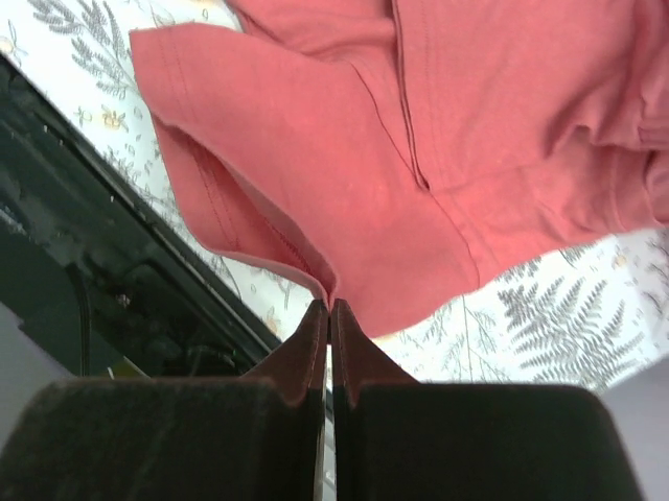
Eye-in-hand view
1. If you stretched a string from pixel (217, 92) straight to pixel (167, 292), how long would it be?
About 0.15 m.
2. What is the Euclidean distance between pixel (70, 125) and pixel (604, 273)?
Looks like 0.40 m.
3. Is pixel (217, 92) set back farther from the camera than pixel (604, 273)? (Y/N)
N.
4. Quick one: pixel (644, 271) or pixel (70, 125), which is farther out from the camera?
That's pixel (644, 271).
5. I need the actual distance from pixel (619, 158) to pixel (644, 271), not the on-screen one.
That's roughly 0.12 m.
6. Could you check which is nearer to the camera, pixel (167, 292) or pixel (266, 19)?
Pixel (266, 19) is the nearer one.
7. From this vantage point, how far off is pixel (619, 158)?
0.26 m, roughly.
